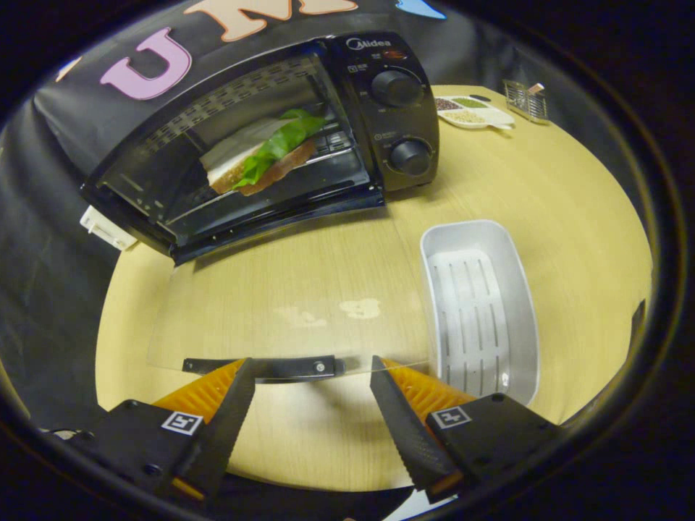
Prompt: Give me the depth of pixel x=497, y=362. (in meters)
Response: ~0.14 m.

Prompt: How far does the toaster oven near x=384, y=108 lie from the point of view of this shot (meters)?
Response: ~0.13 m.

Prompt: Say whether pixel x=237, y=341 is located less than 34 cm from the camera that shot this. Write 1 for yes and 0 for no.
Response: 1

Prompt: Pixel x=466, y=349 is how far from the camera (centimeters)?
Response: ~15 cm.

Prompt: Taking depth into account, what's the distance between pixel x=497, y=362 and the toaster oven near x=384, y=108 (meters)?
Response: ~0.23 m.

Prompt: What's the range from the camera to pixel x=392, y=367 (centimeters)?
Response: ~13 cm.

